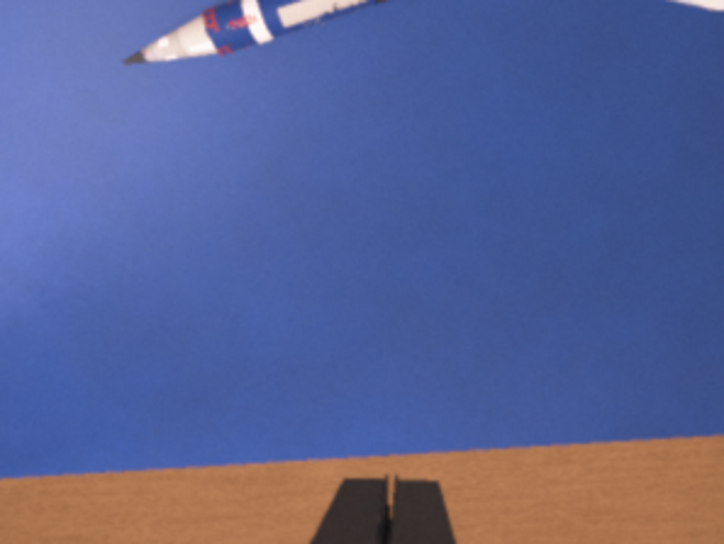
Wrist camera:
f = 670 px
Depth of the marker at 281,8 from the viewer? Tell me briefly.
25.7 cm or so.
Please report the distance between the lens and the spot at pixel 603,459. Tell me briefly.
Close to 157.6 cm.
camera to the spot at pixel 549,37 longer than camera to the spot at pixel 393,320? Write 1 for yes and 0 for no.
0
